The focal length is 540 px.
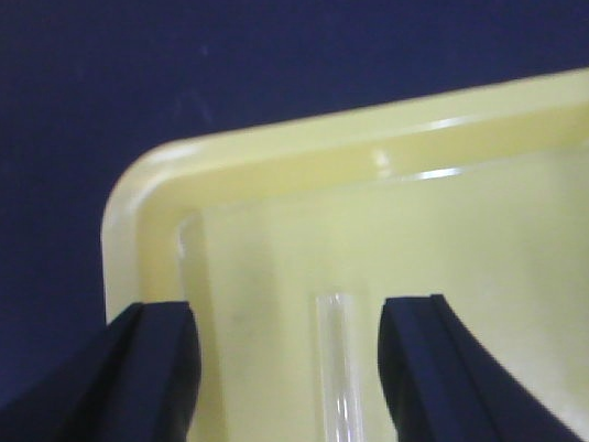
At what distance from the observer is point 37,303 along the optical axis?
0.822 ft

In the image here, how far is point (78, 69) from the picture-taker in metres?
0.281

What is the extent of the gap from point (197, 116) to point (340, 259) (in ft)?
0.335

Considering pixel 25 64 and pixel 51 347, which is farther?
pixel 25 64

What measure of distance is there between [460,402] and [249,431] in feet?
0.576

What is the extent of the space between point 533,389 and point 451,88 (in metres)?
0.145

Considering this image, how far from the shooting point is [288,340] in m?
0.246

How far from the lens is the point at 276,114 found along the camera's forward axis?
0.273m

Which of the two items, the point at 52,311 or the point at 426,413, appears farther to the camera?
the point at 52,311

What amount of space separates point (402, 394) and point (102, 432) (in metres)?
0.047

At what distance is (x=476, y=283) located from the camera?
0.249m

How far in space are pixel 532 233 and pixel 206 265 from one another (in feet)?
0.497

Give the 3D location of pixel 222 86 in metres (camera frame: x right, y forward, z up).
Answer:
(-0.037, 0.278, 0.069)

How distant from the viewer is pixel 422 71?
0.909 ft

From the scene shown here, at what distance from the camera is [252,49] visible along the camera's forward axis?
0.928 feet

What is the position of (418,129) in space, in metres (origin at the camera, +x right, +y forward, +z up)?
(0.054, 0.237, 0.040)

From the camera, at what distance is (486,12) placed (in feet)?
0.933

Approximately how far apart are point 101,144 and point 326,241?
122mm

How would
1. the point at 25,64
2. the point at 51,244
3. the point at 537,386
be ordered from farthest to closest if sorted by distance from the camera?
the point at 25,64 > the point at 51,244 > the point at 537,386

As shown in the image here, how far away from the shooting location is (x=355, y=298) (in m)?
0.249

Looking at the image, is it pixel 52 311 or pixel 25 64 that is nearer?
pixel 52 311

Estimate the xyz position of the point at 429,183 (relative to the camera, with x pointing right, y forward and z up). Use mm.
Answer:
(65, 260, 18)

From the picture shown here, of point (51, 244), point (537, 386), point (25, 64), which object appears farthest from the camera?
point (25, 64)
